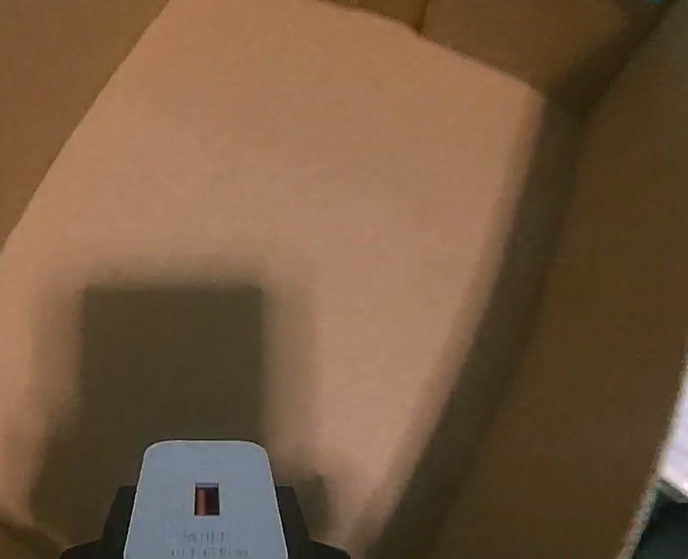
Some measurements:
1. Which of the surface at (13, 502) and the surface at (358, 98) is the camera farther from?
surface at (358, 98)
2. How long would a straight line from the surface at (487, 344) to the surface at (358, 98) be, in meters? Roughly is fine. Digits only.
0.12
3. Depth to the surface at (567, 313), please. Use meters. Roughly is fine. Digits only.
0.18
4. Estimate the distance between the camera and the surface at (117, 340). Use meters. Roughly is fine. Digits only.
0.20
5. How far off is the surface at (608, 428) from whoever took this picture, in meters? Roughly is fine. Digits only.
0.12
